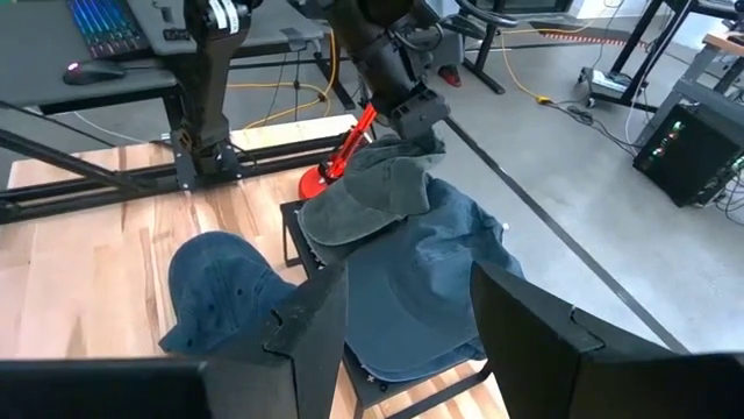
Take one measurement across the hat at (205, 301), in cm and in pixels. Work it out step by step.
True size ≈ 20.4 cm
Opposite edges: (162, 347), (256, 250)
Size in the image = √((256 − 162)² + (347 − 250)²) = 135 px
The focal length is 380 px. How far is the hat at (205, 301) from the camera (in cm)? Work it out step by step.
Depth = focal length × true size ÷ size in the image = 380 × 20.4 ÷ 135 = 57.4 cm
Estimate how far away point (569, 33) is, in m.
4.185
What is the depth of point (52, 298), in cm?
58.8
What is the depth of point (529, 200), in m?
2.270
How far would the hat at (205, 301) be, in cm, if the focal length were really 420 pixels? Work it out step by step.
Depth = focal length × true size ÷ size in the image = 420 × 20.4 ÷ 135 = 63.5 cm
